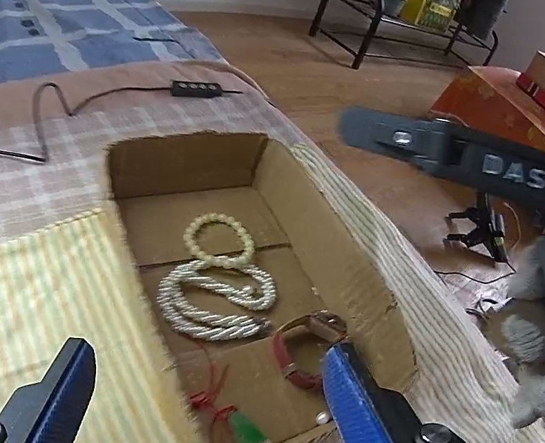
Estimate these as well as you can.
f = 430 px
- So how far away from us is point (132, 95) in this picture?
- 19.5 in.
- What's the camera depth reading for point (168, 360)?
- 8.5 in.
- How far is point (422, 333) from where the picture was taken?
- 15.1 in.
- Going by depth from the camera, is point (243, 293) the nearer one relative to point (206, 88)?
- Yes.
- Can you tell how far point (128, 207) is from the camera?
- 14.1 in.
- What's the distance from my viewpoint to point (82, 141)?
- 16.1 in.
